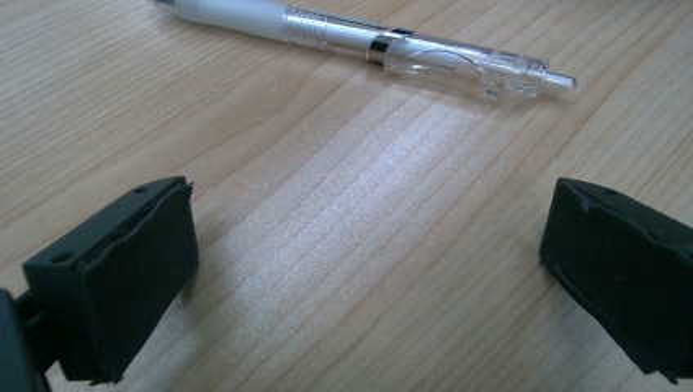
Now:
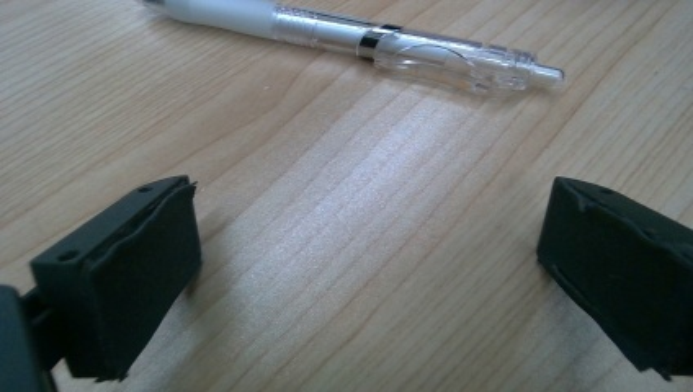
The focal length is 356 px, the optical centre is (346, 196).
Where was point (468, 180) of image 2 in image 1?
[476, 188]
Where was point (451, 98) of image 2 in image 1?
[461, 104]
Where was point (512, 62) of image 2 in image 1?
[523, 69]
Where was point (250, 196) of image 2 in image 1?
[256, 199]
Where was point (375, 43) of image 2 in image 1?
[385, 47]
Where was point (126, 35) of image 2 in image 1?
[136, 34]
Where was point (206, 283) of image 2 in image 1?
[210, 286]
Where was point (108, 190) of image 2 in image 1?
[114, 189]
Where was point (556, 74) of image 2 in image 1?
[568, 82]
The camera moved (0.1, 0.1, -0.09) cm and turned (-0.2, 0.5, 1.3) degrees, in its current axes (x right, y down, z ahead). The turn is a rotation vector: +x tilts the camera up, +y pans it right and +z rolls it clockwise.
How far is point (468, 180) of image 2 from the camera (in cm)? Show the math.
Match in image 1: (476, 188)
Lens distortion: small
With the camera's turn undone = (476, 188) rotated by (0.2, -0.5, -1.3) degrees = (472, 184)
Disparity in x = 472 - 468 = 4 px, too small to triangulate
Depth ≈ 10.5 cm
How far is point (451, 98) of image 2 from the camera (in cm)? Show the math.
Match in image 1: (461, 104)
Lens distortion: small
With the camera's turn undone = (461, 104) rotated by (0.2, -0.5, -1.3) degrees = (456, 100)
Disparity in x = 456 - 451 = 5 px, too small to triangulate
Depth ≈ 11.7 cm
